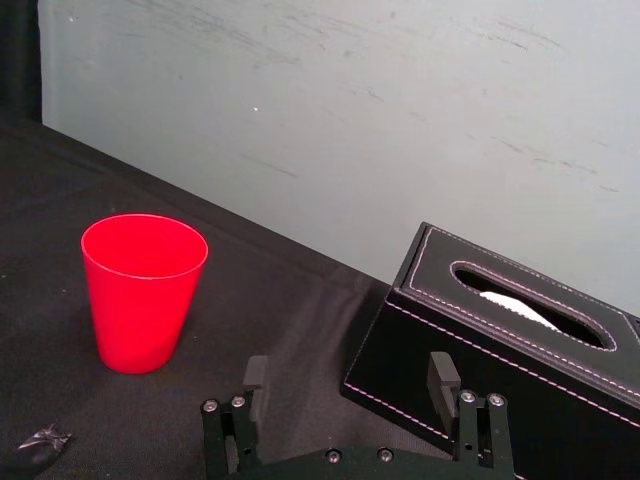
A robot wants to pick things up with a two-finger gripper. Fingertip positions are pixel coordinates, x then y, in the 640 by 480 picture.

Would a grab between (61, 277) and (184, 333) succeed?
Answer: Yes

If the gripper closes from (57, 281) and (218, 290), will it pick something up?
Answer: Yes

